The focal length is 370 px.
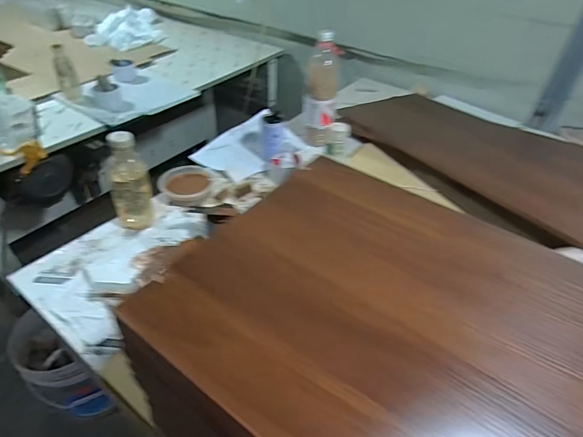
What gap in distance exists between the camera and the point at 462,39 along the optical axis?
1370 mm

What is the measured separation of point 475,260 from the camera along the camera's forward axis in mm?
398

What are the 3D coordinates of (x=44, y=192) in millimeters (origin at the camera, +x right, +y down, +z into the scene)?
(-754, -79, 1115)

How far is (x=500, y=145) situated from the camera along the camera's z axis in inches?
44.32

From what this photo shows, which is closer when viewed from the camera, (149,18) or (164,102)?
(164,102)

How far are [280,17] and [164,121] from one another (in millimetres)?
735

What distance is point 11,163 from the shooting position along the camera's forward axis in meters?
0.947

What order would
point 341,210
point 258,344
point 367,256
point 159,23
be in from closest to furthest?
point 258,344 → point 367,256 → point 341,210 → point 159,23

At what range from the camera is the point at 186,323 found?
0.319 metres

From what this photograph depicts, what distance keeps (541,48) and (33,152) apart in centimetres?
151.2

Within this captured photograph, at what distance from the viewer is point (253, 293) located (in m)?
0.350

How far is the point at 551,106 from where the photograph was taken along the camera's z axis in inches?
46.52

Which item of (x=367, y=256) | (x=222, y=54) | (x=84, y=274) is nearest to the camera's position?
(x=367, y=256)

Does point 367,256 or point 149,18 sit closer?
point 367,256

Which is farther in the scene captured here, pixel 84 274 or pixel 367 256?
pixel 84 274

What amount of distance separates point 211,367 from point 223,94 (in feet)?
6.177

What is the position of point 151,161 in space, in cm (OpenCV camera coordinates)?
(-70.4, -28.5, 184.4)

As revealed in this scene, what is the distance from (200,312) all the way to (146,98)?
3.622 feet

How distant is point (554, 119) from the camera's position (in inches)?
46.32

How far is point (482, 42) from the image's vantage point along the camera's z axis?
131.4cm

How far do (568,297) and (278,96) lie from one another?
5.276 ft

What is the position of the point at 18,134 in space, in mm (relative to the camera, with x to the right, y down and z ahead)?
(-765, -235, 1025)

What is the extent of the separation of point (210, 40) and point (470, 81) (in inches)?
46.62
